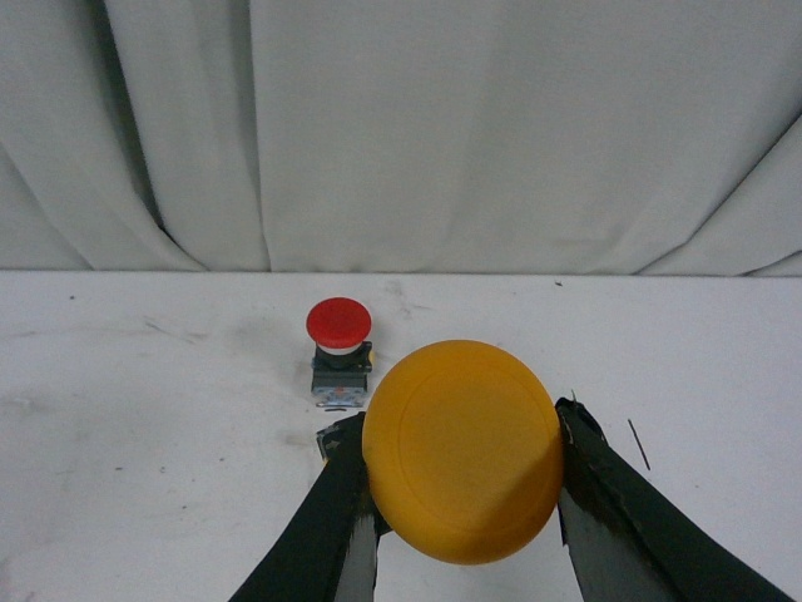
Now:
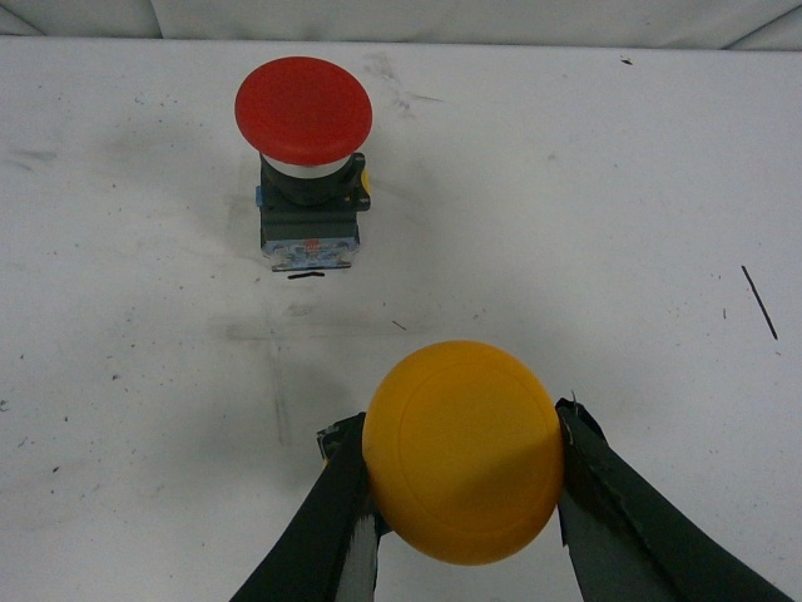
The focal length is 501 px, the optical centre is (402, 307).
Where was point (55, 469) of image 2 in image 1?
[184, 507]
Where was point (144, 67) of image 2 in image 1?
[259, 287]
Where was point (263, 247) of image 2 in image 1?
[312, 391]
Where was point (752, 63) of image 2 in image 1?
[651, 284]
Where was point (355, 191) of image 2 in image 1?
[363, 361]
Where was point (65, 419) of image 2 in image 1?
[193, 480]
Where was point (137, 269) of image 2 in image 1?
[241, 400]
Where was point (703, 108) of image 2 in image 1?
[611, 314]
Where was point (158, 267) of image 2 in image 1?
[253, 400]
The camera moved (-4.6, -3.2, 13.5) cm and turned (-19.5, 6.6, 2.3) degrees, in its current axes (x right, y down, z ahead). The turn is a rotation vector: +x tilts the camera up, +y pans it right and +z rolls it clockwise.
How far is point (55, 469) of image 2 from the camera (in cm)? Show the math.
Same point in image 1: (184, 507)
Lens distortion: small
Corrected for the turn = (184, 507) rotated by (19.5, -6.6, -2.3) degrees = (136, 342)
Shift in y = 342 - 469 = -127 px
Pixels from centre = 342 - 307 = 35 px
Depth = (focal length × move down - pixels from centre × move ahead) / shift = (501 × (-3.2) - 35 × 13.5) / (-127) = (-1603.2 - 472.5) / (-127) = -2075.7 / (-127) = 16.3 cm
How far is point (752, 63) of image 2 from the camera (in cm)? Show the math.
Same point in image 1: (651, 284)
Lens distortion: small
Corrected for the turn = (651, 284) rotated by (19.5, -6.6, -2.3) degrees = (594, 100)
Shift in x = 594 - 752 = -158 px
Pixels from centre = 594 - 402 = 192 px
Depth = (focal length × move right - pixels from centre × move ahead) / shift = (501 × (-4.6) - 192 × 13.5) / (-158) = (-2304.6 - 2592) / (-158) = -4896.6 / (-158) = 31.0 cm
